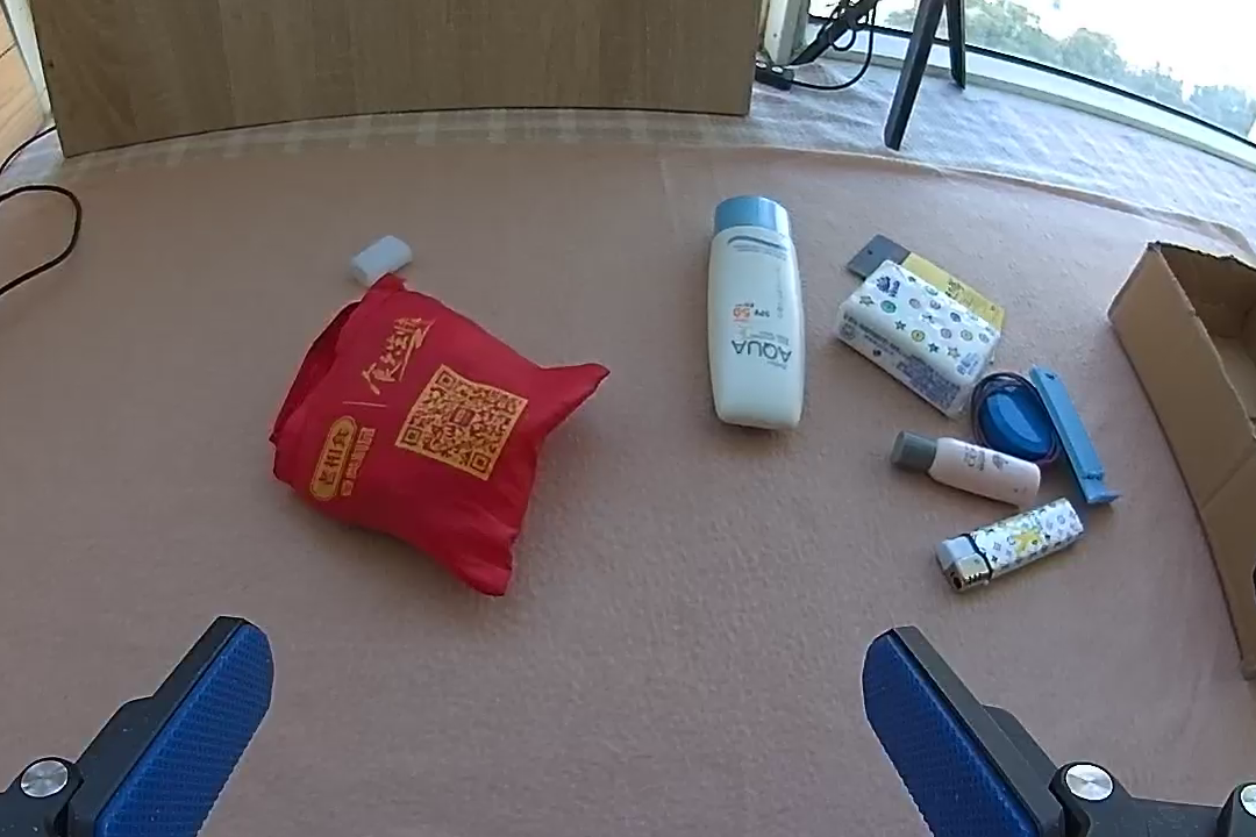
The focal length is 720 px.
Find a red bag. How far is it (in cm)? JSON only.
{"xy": [413, 426], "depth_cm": 24.7}
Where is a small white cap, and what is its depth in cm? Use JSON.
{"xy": [393, 248], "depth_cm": 36.0}
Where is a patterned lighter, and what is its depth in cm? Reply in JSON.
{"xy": [1007, 546], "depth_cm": 25.9}
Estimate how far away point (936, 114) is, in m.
0.516
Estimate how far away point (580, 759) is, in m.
0.221
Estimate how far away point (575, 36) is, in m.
0.439
